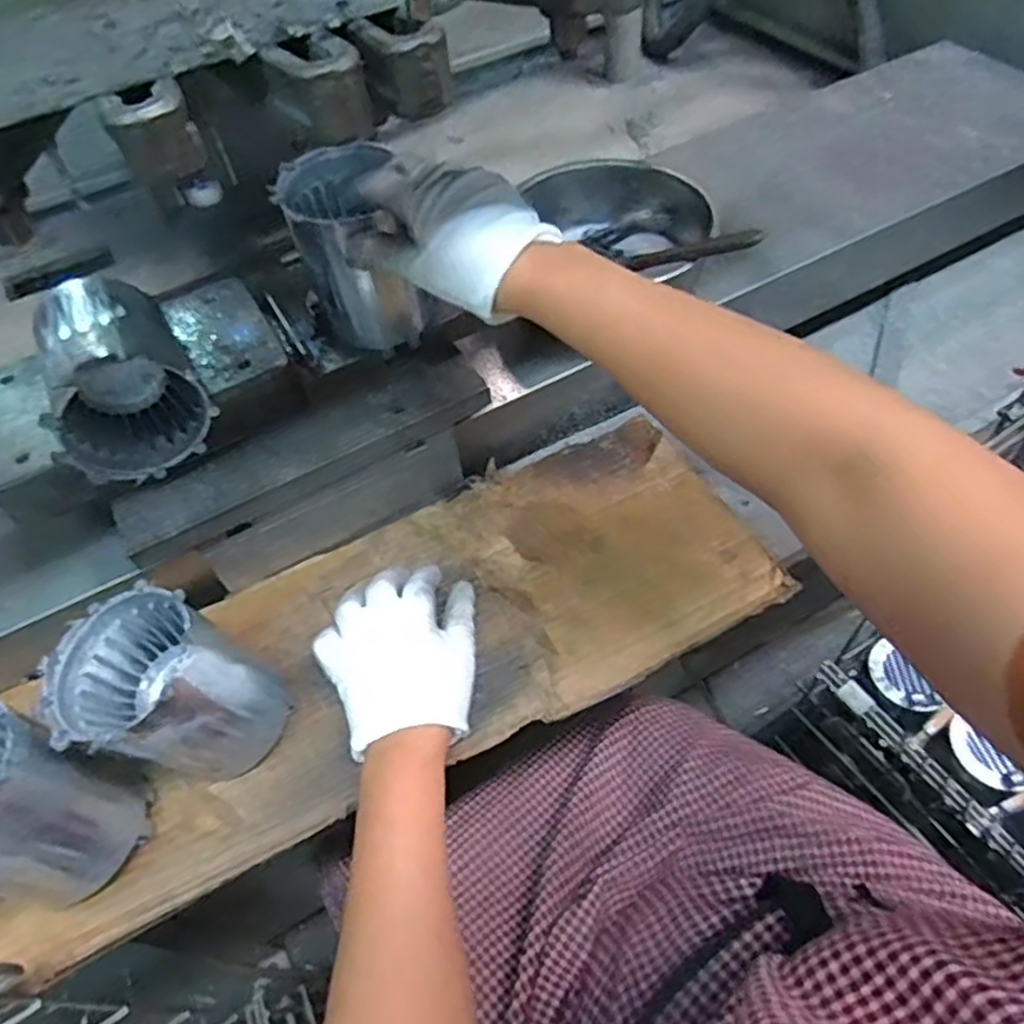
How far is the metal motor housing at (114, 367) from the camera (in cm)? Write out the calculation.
Edges: (59, 285), (166, 474)
True size ≈ 15.1 cm
Size in the image = √((166 - 59)² + (474 - 285)²) = 217 px
Focal length ≈ 720 px
Distance from the camera = focal length · true size / size in the image = 720 · 15.1 / 217 = 50.1 cm
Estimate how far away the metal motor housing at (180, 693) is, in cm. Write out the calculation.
Edges: (40, 699), (291, 701)
True size ≈ 15.9 cm
Size in the image = √((291 - 40)² + (701 - 699)²) = 251 px
Distance from the camera = focal length · true size / size in the image = 720 · 15.9 / 251 = 45.6 cm
